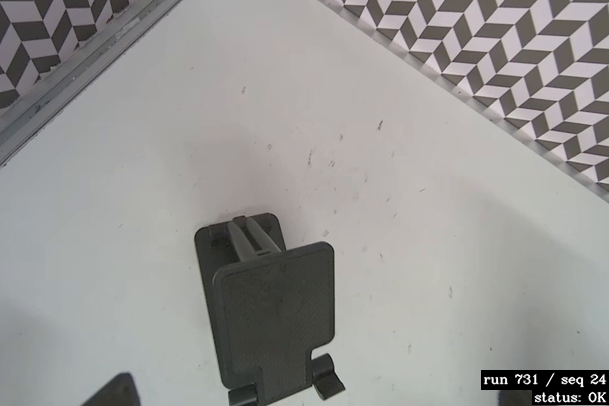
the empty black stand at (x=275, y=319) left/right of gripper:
left
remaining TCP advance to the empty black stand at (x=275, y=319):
95 millimeters
